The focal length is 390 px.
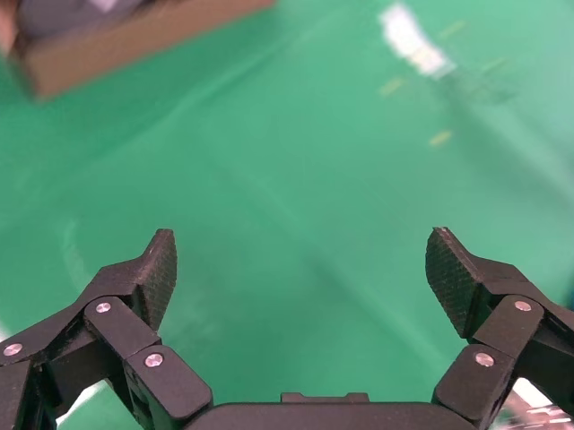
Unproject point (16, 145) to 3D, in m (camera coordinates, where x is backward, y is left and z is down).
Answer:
(-0.263, 0.186, -0.048)

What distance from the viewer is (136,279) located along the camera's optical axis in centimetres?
11.7

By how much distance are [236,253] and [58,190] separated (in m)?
0.128

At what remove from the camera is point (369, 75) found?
0.376m

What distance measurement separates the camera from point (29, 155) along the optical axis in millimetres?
263

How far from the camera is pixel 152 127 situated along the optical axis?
11.64 inches

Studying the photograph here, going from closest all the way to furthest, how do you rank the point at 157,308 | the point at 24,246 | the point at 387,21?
the point at 157,308 → the point at 24,246 → the point at 387,21

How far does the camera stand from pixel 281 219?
299 millimetres

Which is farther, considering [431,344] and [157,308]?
[431,344]

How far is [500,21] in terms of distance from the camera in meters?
0.465

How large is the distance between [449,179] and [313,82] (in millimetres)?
152

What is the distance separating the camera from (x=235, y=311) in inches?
10.46

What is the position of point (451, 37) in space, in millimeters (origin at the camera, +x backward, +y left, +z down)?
(-430, -180, -195)

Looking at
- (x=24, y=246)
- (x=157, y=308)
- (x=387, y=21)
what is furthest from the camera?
(x=387, y=21)

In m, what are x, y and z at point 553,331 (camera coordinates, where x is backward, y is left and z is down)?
(-0.103, -0.070, 0.031)

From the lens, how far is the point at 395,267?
313 mm

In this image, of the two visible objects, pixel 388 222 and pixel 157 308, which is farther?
pixel 388 222

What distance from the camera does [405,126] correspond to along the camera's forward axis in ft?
1.205

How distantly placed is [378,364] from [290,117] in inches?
8.20

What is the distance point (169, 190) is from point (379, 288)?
0.176 m

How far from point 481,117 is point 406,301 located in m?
0.218

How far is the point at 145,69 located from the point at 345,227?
0.205m

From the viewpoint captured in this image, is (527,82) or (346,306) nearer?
(346,306)
